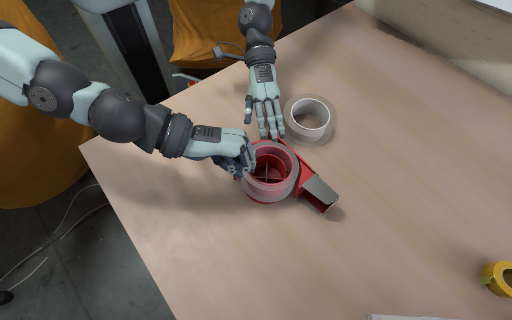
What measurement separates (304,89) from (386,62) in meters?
0.247

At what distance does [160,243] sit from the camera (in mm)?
441

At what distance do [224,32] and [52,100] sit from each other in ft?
3.934

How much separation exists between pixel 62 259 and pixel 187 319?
105.2 centimetres

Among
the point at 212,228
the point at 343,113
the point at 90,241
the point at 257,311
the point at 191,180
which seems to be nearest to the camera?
the point at 257,311

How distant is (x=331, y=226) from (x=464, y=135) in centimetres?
38.6

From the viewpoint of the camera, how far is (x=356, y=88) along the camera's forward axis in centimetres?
62.4

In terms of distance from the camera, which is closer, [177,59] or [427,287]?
[427,287]

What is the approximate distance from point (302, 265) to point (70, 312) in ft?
3.617

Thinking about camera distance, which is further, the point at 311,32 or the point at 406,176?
the point at 311,32

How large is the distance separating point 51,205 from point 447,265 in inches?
60.15

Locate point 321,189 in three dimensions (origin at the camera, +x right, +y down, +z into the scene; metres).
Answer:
(0.111, 0.050, 0.432)

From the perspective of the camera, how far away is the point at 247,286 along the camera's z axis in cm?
41.4

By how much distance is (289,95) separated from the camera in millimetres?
607

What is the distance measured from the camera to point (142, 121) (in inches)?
12.72

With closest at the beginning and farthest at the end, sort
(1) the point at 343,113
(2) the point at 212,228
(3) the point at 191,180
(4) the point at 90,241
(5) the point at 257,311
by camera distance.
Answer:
(5) the point at 257,311
(2) the point at 212,228
(3) the point at 191,180
(1) the point at 343,113
(4) the point at 90,241

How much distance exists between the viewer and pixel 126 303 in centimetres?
104.4

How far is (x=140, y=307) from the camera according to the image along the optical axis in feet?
3.407

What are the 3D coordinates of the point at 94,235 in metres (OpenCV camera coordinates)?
(-0.738, 0.345, 1.164)

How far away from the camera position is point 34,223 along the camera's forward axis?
3.876 feet

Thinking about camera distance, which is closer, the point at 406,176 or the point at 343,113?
the point at 406,176

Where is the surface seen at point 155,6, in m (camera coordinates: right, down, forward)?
(-0.777, -1.187, 1.972)

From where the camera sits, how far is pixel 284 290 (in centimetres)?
41.3
